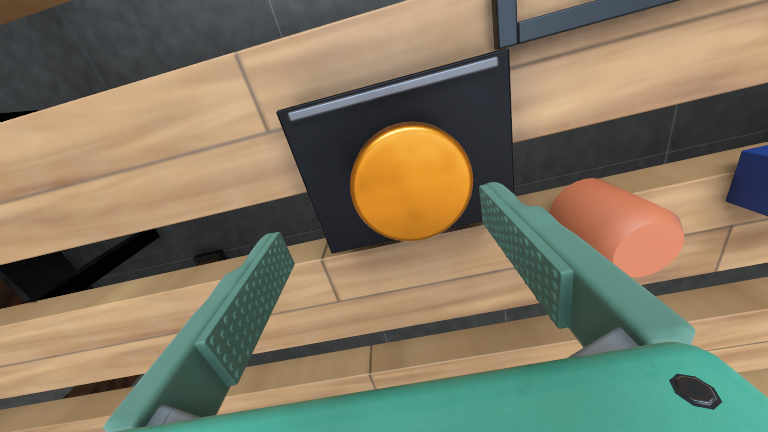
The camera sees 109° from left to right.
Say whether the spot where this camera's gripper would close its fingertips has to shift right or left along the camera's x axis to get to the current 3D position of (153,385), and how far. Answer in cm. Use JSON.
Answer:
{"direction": "left", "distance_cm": 5.9}

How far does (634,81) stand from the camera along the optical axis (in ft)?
0.77

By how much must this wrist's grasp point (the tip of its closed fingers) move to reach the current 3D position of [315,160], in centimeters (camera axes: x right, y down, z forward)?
(-5.3, -5.0, 7.3)

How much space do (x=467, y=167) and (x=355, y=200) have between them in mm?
74

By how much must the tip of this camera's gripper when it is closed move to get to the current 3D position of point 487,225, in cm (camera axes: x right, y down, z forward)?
(5.3, -0.1, -1.0)

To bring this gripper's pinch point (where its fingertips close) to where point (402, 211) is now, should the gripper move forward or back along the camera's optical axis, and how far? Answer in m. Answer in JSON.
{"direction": "forward", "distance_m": 0.037}

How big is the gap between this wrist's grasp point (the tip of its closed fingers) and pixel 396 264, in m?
0.18

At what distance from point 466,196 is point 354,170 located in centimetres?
7.4

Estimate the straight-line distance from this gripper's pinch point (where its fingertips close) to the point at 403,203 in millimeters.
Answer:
40

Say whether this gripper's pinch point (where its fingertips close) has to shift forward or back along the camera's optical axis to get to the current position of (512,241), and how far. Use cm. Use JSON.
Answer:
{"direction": "back", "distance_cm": 4.1}

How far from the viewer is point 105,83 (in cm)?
88.1

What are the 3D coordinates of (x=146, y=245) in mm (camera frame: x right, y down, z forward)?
(-916, 114, 1064)

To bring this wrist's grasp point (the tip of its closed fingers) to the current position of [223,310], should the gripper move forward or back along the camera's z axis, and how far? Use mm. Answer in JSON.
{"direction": "back", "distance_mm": 50}

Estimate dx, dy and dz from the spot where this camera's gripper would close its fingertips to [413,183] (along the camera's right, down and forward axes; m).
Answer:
(0.020, -0.027, 0.029)

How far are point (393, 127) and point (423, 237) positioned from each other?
7.7cm

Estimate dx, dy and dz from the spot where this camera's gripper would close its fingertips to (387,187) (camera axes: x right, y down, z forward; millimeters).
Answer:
(4, -24, 30)

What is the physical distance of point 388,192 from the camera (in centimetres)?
17.8

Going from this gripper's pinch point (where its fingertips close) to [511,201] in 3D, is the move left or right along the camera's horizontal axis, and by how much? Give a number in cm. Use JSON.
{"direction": "right", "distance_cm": 5.4}

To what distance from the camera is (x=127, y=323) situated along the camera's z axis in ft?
1.17

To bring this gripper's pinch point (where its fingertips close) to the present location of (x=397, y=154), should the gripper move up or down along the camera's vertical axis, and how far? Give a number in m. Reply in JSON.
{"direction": "up", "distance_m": 0.043}
